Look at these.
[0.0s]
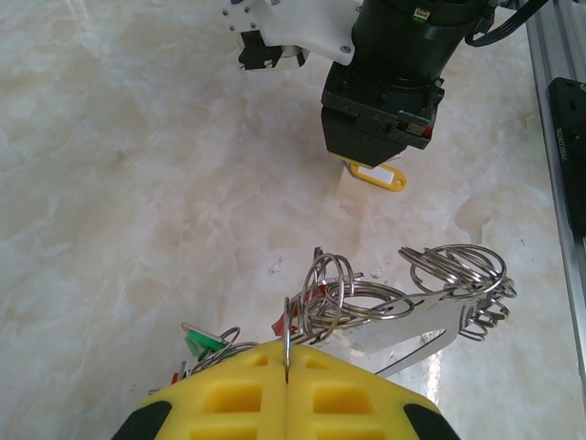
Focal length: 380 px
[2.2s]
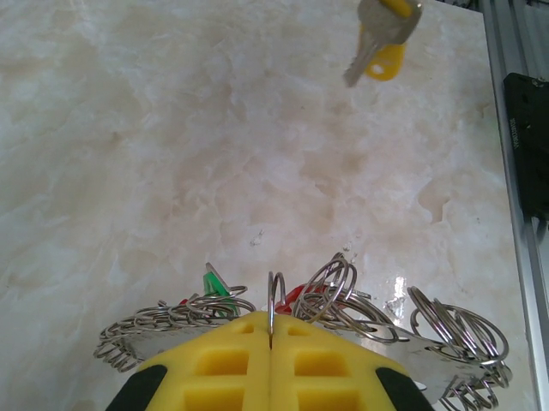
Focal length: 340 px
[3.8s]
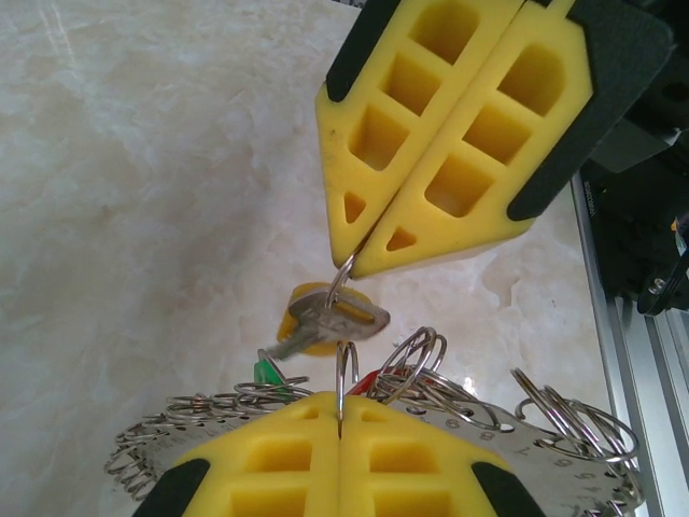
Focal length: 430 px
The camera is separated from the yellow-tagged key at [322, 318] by 11 centimetres.
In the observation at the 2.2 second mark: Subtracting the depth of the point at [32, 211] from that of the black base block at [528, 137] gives 9 centimetres.
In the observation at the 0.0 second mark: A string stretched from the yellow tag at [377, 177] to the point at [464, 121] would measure 13 centimetres.
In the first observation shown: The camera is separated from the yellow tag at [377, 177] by 31 centimetres.
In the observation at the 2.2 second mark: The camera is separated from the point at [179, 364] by 7 centimetres.
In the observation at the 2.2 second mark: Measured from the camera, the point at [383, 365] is 6 centimetres away.
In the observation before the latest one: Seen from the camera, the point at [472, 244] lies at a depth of 28 centimetres.
